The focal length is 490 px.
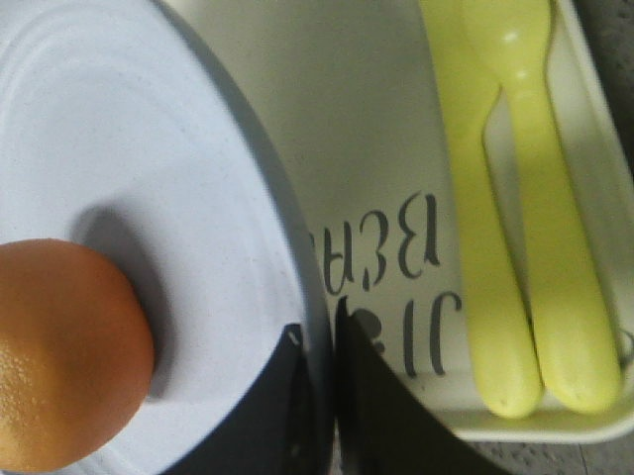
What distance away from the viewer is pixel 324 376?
0.094 meters

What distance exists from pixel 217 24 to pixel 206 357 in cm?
17.5

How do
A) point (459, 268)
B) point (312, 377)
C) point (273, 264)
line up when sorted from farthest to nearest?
1. point (459, 268)
2. point (273, 264)
3. point (312, 377)

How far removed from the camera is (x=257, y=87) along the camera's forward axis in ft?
0.778

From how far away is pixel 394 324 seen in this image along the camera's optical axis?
0.638 ft

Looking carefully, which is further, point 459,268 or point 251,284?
point 459,268

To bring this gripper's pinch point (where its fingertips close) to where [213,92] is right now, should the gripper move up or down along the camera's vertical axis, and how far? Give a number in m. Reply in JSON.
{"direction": "up", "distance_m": 0.060}

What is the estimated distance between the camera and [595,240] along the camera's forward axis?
148mm

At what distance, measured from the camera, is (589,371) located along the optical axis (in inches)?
5.87

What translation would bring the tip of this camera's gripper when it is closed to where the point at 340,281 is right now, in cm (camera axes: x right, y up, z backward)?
(0.8, 0.8, -9.4)

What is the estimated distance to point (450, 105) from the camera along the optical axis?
173 millimetres

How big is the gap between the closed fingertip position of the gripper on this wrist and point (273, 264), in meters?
0.029

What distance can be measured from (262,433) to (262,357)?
6.8 centimetres

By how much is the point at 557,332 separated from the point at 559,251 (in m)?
0.025

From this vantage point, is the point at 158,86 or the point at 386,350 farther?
the point at 386,350

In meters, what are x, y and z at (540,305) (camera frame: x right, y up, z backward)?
(0.073, -0.025, -0.158)

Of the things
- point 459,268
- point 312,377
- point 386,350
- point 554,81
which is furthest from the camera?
point 386,350

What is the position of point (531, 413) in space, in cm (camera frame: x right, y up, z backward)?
(7.0, -6.1, -15.9)

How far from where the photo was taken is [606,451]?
6.02 inches

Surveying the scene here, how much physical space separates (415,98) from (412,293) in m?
0.075

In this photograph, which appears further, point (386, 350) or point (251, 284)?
point (386, 350)

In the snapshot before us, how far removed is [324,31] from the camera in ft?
0.692

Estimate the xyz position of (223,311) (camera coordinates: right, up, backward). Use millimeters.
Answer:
(-27, -25, -145)

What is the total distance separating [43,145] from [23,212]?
35 millimetres

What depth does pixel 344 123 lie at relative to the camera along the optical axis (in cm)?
20.6

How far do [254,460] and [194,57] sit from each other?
0.082 m

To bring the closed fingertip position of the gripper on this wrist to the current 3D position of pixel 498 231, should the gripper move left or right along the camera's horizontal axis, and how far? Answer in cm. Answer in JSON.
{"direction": "right", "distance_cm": 5.9}
